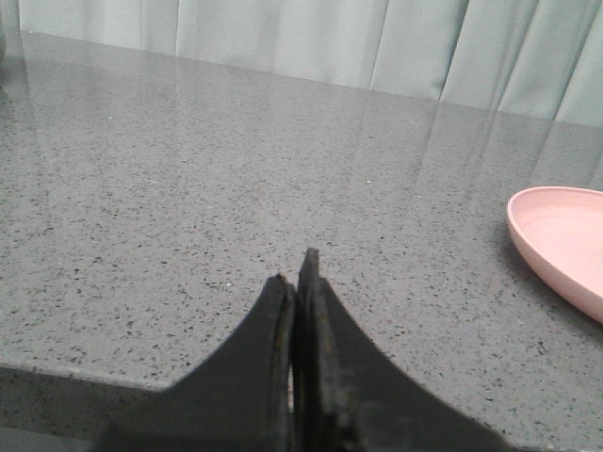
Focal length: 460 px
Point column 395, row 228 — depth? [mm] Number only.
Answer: 326
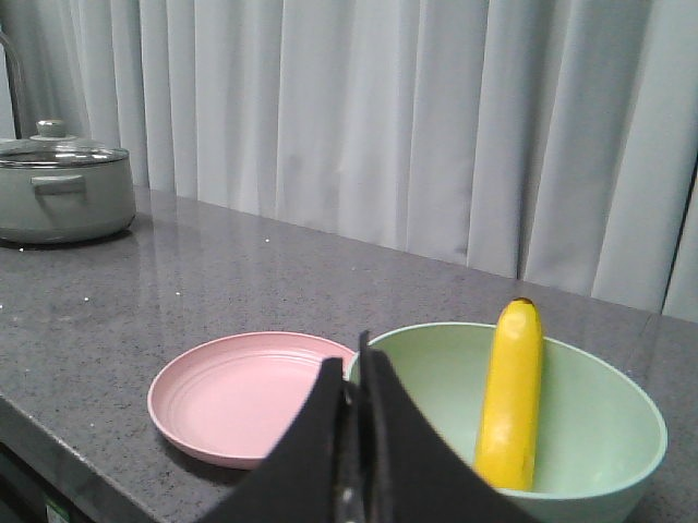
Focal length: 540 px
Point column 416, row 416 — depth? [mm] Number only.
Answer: 87
